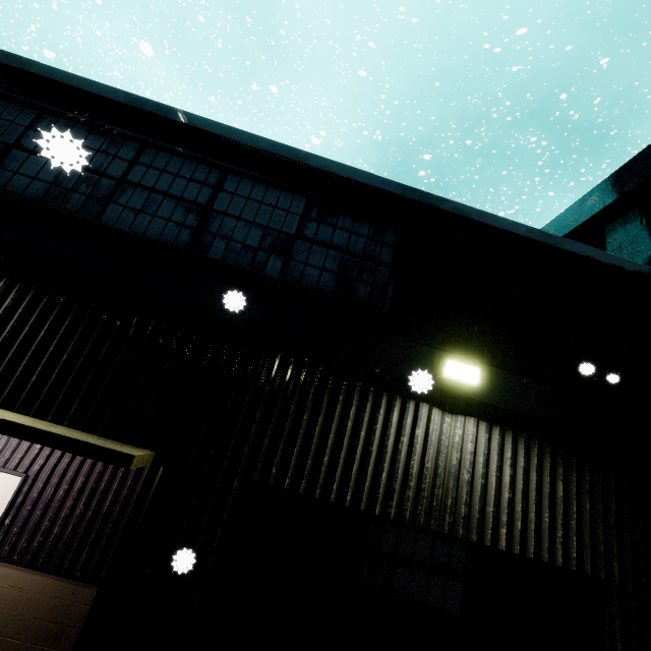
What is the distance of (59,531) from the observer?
4.57 m

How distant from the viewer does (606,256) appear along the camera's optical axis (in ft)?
15.8

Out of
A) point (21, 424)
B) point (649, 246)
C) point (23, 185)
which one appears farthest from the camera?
point (649, 246)

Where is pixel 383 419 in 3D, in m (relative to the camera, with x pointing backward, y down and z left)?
(-3.73, 1.08, -0.67)

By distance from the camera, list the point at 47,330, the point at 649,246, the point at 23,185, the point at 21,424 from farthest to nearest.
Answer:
the point at 649,246 → the point at 23,185 → the point at 47,330 → the point at 21,424

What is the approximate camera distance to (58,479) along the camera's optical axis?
4.76m

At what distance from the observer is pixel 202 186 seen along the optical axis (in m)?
4.53

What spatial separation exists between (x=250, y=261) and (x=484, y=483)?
12.7ft

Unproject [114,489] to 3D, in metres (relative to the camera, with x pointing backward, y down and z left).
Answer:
(-4.82, 2.43, 3.13)

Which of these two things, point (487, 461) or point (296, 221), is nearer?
point (487, 461)

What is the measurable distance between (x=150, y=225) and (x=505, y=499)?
542 centimetres

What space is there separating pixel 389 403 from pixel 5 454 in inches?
220

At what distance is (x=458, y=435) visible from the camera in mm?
3801

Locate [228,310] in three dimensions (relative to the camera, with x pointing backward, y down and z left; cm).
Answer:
(-387, -18, 116)

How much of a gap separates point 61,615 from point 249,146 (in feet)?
22.3

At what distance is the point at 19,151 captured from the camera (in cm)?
429

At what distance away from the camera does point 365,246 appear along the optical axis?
4609 millimetres

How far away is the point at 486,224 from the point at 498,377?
2.23 metres

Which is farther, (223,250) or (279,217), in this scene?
(279,217)

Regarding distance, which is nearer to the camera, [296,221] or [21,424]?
[21,424]

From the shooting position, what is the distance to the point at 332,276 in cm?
438

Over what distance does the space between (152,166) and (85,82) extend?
140cm

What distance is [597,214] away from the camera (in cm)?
691
